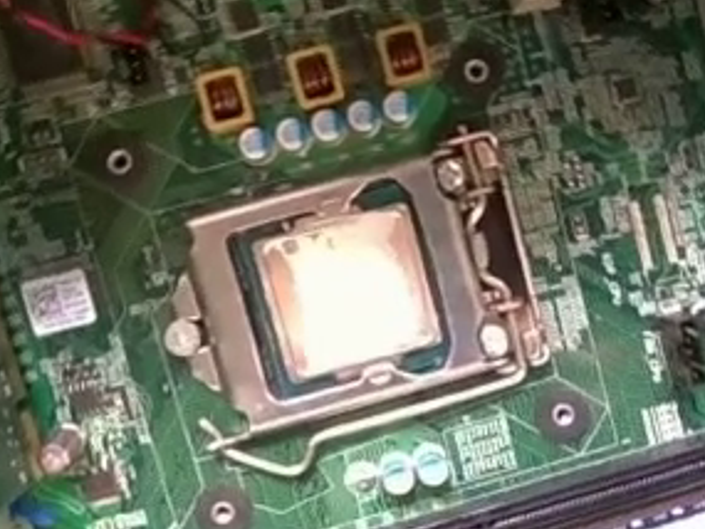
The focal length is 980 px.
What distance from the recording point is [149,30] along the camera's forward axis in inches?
7.87

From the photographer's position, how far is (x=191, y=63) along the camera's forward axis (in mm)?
203

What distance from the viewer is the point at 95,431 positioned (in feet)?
0.670

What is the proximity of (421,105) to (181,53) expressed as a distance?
5.0cm

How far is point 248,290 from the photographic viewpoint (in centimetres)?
20.1

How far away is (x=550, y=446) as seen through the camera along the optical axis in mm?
207

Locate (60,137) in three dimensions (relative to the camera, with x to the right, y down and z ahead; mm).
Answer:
(-58, -25, 203)

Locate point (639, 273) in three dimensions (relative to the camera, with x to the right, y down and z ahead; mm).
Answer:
(62, 2, 207)

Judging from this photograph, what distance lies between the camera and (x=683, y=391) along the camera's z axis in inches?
8.15

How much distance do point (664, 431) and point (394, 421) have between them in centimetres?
5.9

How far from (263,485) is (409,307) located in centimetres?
4.9

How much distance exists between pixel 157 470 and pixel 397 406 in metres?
0.052

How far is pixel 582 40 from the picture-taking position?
205mm

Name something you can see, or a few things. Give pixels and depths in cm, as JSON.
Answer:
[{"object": "motherboard", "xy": [129, 221], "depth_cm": 20.3}, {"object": "processor socket", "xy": [337, 292], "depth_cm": 20.0}]

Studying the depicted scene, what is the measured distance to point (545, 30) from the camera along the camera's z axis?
205 mm
